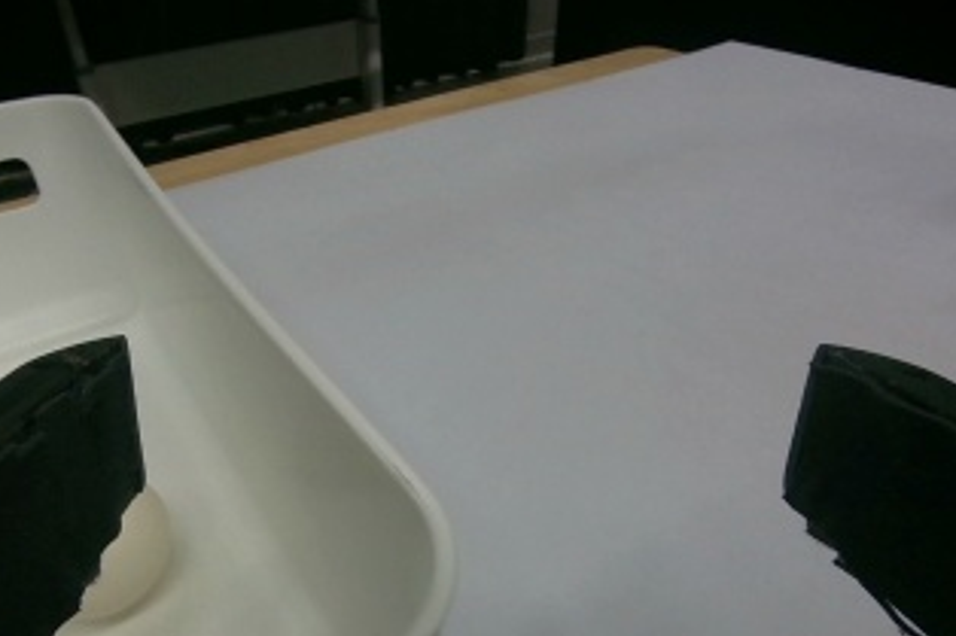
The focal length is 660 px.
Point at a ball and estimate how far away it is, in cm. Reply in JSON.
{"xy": [129, 561], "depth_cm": 17.4}
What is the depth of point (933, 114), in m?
0.484
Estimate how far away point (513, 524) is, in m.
0.209
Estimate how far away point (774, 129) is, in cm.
47.0
